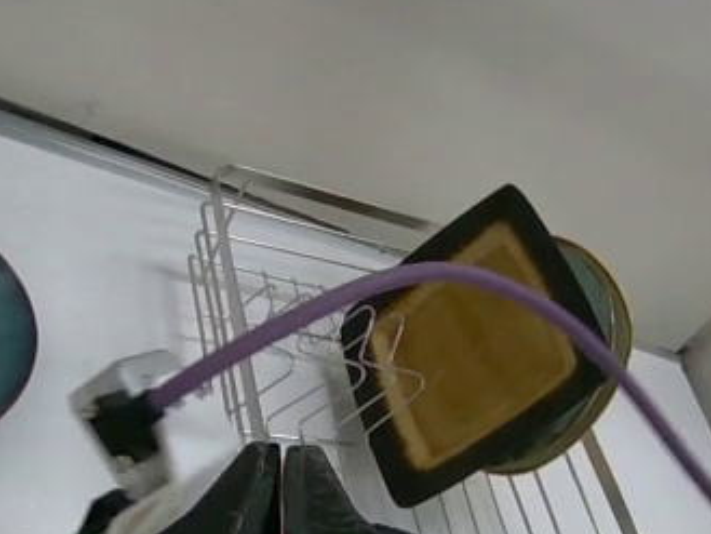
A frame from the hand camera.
range to the spot at pixel [18, 180]: 0.679m.
pixel of the rack: [264, 297]
